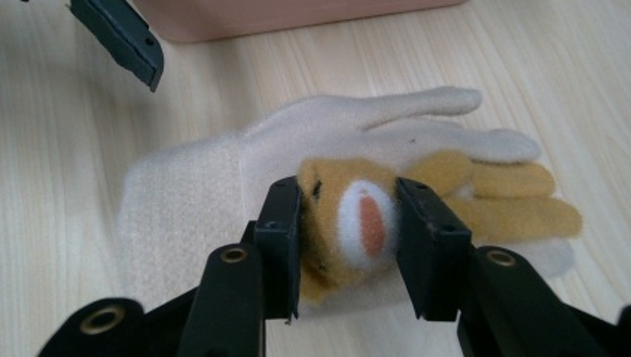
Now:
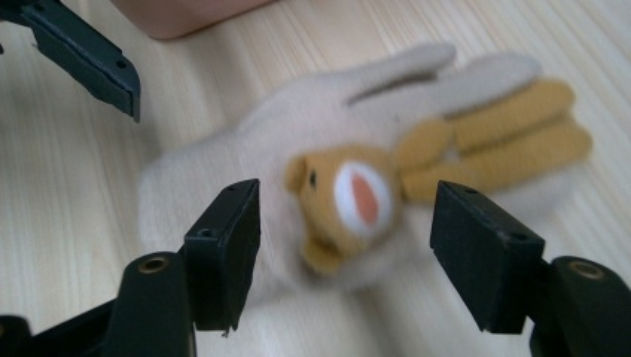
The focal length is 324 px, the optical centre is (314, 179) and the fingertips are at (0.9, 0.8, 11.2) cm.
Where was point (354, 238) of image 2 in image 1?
[350, 267]
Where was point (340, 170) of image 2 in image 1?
[348, 187]
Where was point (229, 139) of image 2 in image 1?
[232, 143]
